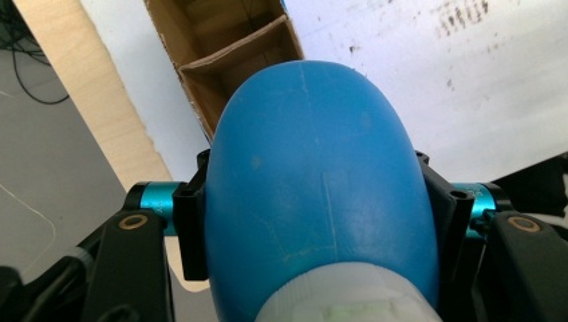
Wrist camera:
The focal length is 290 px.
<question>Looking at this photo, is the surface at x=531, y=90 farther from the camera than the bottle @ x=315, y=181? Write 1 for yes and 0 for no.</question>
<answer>1</answer>
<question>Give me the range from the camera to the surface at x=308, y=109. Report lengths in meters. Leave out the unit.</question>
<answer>0.079</answer>
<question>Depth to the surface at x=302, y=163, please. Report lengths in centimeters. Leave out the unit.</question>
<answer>7.2</answer>
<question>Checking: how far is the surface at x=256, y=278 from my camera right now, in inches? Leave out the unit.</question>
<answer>2.6</answer>
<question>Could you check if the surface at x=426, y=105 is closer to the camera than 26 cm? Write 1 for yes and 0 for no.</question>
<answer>0</answer>
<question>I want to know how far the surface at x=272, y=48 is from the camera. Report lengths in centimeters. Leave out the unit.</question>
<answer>37.9</answer>
